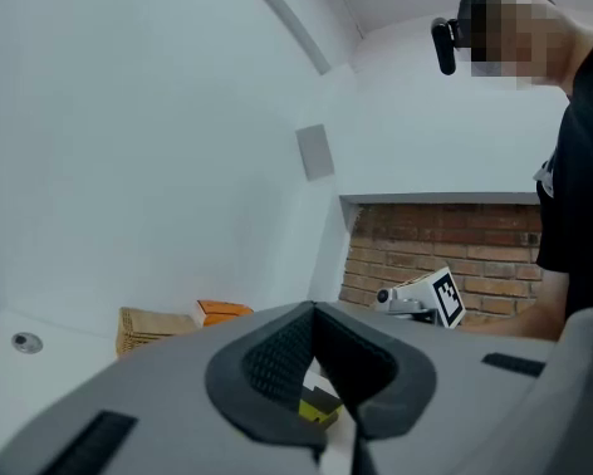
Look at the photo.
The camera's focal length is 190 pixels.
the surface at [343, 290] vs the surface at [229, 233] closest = the surface at [229, 233]
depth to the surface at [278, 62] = 60.9 centimeters
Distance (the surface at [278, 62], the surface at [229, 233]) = 73.4 centimeters
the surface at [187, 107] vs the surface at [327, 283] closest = the surface at [187, 107]
